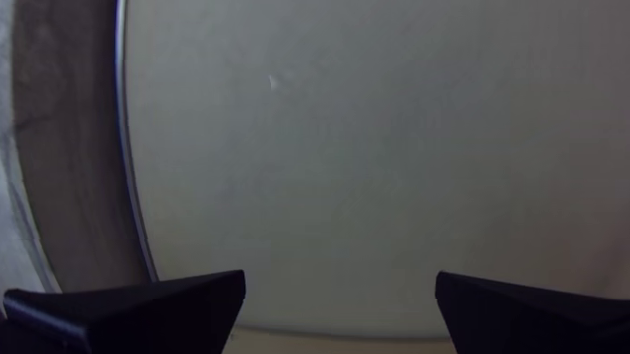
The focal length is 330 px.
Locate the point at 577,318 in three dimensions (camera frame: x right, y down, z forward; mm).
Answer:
(46, 25, 39)

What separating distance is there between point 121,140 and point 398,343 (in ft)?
2.158

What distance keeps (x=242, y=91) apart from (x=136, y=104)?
210mm

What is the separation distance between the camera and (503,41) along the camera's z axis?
0.406m

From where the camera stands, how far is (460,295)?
0.272ft

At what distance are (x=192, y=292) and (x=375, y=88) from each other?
43.3 centimetres

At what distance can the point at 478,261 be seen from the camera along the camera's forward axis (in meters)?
0.516

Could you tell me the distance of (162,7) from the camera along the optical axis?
44.8 cm

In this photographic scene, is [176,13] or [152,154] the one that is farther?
[152,154]

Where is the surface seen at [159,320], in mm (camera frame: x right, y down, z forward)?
(-34, 30, 58)

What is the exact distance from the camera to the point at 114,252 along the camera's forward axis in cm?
51.8

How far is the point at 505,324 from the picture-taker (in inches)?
2.36

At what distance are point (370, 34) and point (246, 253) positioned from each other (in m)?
0.426

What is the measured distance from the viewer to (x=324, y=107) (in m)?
0.475

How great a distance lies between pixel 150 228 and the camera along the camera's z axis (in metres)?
0.583

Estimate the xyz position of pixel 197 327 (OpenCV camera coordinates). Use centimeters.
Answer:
(-3.1, 3.8, 7.2)

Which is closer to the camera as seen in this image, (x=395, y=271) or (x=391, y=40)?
(x=391, y=40)

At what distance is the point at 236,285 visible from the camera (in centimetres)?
9.7

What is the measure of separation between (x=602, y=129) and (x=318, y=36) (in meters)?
0.526

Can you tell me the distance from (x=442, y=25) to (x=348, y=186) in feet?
0.956
